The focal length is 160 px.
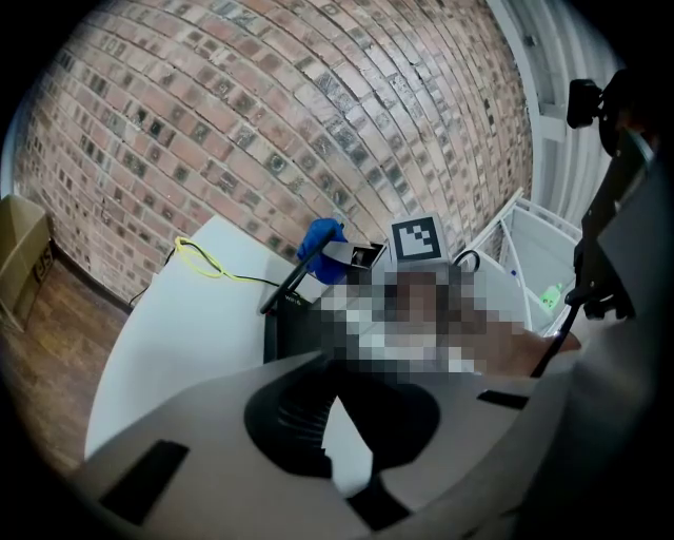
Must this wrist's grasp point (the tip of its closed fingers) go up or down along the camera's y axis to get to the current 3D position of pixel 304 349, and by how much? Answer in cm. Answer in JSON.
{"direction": "down", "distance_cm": 9.1}

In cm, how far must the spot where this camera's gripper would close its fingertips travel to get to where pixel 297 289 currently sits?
38.5

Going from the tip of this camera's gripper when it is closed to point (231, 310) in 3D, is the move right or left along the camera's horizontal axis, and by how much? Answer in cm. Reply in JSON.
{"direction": "left", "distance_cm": 19.3}

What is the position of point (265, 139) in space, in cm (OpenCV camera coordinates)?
(-18.1, -32.5, 31.9)

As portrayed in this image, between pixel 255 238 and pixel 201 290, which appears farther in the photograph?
pixel 255 238

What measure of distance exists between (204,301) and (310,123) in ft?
1.521

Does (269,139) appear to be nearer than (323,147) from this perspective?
Yes

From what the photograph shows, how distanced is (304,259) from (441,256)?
0.627ft

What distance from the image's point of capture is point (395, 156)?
429mm

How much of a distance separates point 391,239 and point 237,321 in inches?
10.82

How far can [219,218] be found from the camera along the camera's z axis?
1.253 feet

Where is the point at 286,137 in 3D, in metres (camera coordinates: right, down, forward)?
(-0.129, -0.333, 0.331)

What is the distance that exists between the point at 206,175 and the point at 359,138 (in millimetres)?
432

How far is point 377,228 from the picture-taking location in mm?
569

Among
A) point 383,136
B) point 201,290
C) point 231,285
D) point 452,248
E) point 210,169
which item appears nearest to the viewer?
point 201,290

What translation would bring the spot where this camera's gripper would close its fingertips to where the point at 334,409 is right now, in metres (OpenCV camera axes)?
(-0.013, 0.220, 0.135)

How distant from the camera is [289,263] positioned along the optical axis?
0.538 m

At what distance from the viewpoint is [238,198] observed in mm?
383

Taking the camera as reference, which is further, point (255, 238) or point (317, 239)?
point (255, 238)

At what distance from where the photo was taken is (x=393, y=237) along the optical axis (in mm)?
188

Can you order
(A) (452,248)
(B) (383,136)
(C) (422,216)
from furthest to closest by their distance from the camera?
(A) (452,248), (B) (383,136), (C) (422,216)

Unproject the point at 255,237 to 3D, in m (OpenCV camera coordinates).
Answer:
(-0.256, -0.093, 0.462)

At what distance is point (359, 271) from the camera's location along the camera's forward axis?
0.237m

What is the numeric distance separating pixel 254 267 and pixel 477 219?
1.095 meters

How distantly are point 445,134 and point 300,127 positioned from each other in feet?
1.678

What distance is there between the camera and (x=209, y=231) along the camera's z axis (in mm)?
317

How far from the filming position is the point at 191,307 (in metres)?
0.186
